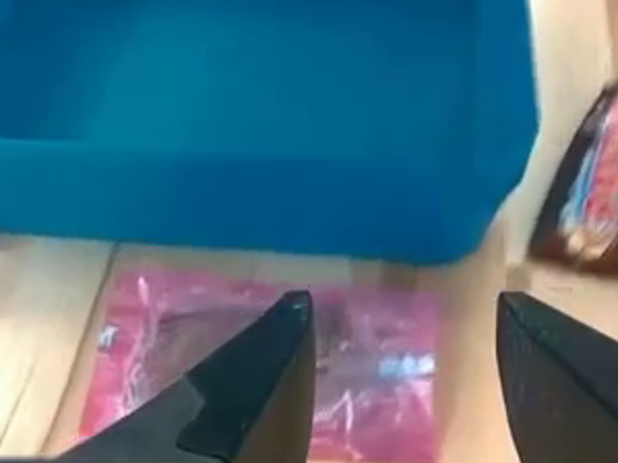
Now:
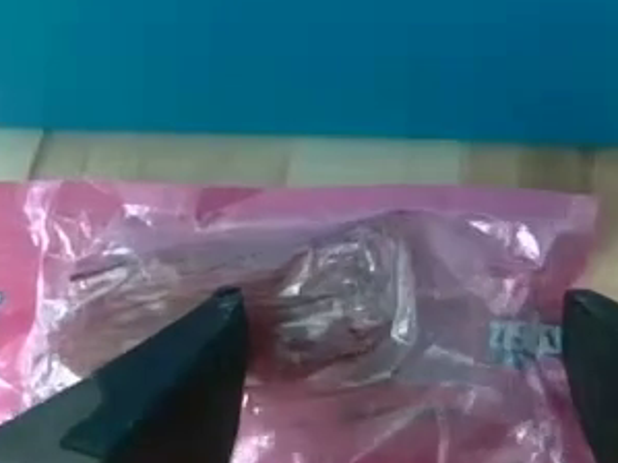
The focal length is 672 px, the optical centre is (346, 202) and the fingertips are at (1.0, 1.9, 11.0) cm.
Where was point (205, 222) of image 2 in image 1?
[225, 297]
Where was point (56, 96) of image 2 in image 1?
[127, 225]
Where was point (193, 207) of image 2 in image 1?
[218, 289]
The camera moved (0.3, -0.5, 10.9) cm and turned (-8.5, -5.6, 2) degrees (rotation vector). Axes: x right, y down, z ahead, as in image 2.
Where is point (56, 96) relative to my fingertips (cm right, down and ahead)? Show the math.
In image 1: (127, 225)
Lens distortion: small
With the camera's turn undone = (127, 225) rotated by (8.5, 5.6, -2) degrees = (196, 132)
Disparity in x = 196 - 56 = 140 px
Pixels from centre = 196 - 346 = -150 px
Depth = (focal length * move right - pixels from centre * move ahead) / disparity = (672 * 0.3 - (-150) * 10.9) / 140 = (201.6 - (-1635)) / 140 = 1836.6 / 140 = 13.1 cm
Right of the camera = (x - centre x) * depth / focal length = (56 - 346) * 13.1 / 672 = -5.7 cm
Down from the camera = (y - centre y) * depth / focal length = (96 - 202) * 13.1 / 672 = -2.1 cm
Offset = (right, down, depth) - fingertips = (-5.7, -2.1, 13.1) - (1.0, 1.9, 11.0) = (-6.7, -4.0, 2.1) cm
Between the fingers? no
